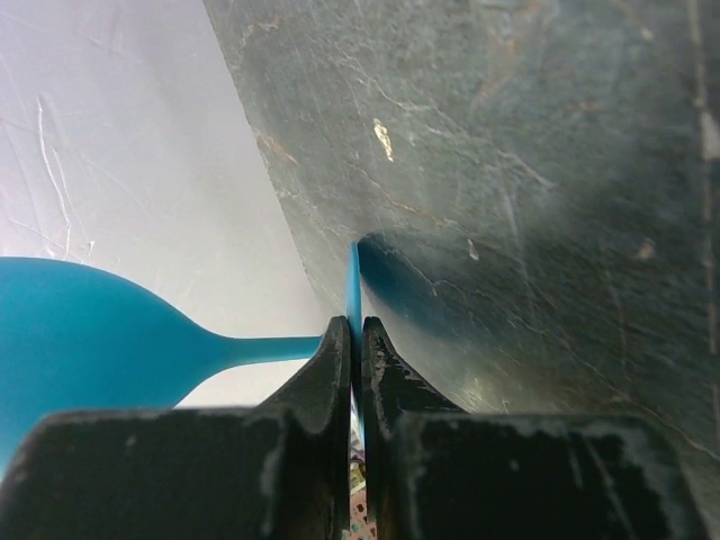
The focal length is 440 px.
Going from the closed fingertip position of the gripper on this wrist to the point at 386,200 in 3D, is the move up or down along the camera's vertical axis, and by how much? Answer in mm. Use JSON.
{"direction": "up", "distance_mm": 38}

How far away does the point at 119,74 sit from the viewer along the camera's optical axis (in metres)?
0.263

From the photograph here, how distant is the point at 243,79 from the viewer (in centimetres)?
19.8

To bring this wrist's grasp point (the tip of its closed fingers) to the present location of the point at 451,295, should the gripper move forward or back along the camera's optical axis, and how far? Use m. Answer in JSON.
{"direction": "back", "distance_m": 0.035}

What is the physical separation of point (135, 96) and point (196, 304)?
187mm

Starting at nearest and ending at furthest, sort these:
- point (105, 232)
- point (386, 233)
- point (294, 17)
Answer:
1. point (294, 17)
2. point (386, 233)
3. point (105, 232)

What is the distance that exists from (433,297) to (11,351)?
121mm

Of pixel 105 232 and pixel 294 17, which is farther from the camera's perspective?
pixel 105 232

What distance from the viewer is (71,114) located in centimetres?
26.1

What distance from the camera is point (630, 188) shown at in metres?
0.052

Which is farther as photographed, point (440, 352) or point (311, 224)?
point (311, 224)

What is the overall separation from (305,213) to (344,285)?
0.138 feet

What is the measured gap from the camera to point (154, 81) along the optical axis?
27.6 cm

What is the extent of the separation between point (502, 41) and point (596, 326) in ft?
0.148

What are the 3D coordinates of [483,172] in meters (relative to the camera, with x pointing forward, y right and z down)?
(0.076, 0.020, -0.017)

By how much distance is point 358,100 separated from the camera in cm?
10.5

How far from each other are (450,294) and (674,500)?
0.085m

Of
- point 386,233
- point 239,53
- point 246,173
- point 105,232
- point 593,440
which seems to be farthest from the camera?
point 246,173

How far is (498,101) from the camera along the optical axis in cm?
6.4

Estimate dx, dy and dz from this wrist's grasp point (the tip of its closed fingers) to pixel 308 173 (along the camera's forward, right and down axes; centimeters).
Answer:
(3.0, -2.1, -5.8)

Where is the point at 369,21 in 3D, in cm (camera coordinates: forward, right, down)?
(8.3, 0.0, -4.7)

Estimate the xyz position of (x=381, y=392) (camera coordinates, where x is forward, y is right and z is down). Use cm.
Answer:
(8.6, 0.3, 2.4)

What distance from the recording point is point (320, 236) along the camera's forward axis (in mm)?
222

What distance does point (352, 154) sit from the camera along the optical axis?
126 mm

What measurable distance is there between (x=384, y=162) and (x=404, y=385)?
5.5cm

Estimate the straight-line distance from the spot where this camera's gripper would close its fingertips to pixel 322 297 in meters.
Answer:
0.174

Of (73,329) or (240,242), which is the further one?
(240,242)
